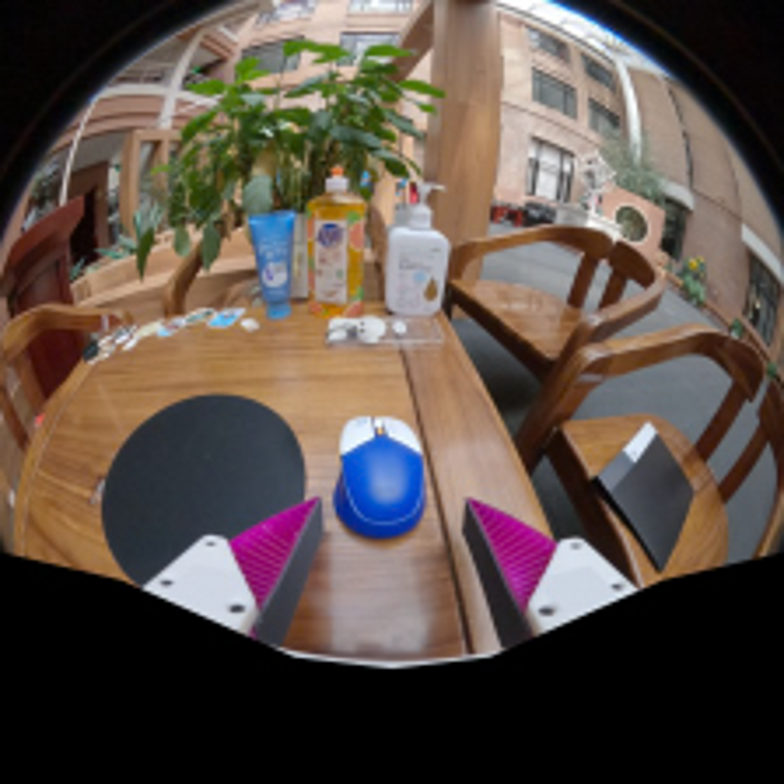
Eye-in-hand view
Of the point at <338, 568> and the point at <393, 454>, the point at <338, 568> is lower.
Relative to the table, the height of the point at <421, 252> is 10 cm.
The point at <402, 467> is 4 cm above the table.
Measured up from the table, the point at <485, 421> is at 0 cm.
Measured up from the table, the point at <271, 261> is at 9 cm.
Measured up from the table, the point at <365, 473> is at 4 cm.
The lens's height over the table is 20 cm.
